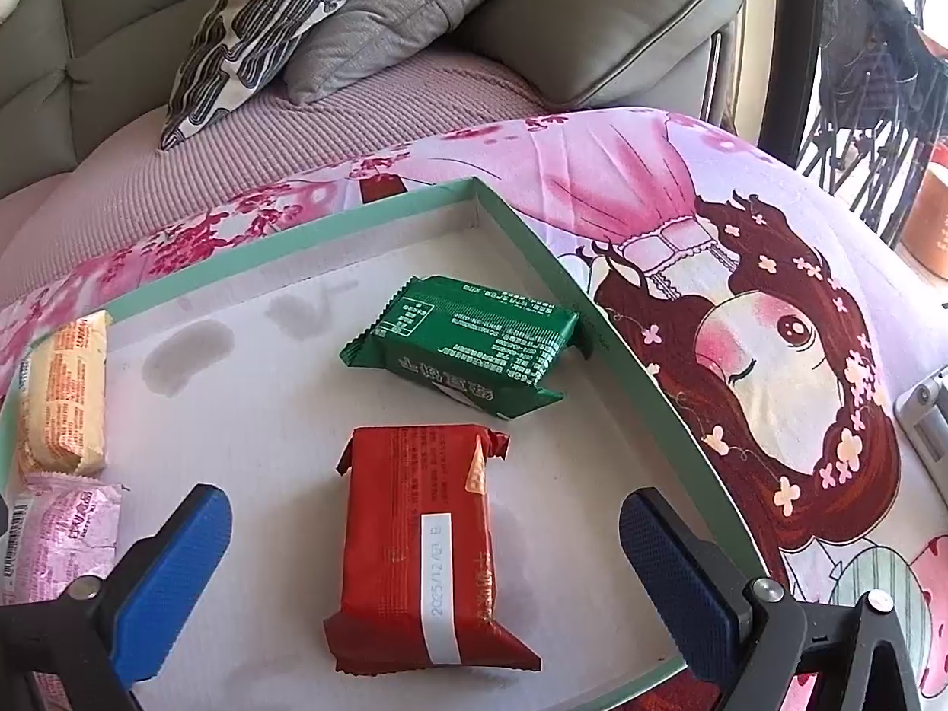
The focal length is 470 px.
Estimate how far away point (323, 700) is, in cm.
11.0
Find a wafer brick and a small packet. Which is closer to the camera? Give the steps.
Wafer brick: at (421, 538), depth: about 11.8 cm
Small packet: at (467, 348), depth: about 15.8 cm
Compare the depths: 11.8 < 15.8
Answer: wafer brick
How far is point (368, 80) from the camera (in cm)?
43.3
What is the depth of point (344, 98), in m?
0.410
